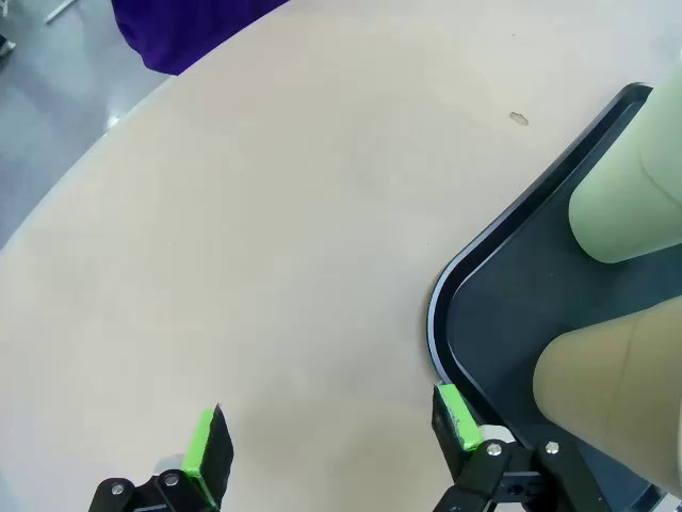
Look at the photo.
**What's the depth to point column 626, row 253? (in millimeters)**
196

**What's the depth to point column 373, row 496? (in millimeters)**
213

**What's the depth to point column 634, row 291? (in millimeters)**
217

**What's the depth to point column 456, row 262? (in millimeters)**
235

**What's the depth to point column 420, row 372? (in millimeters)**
227

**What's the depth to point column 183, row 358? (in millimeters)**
239

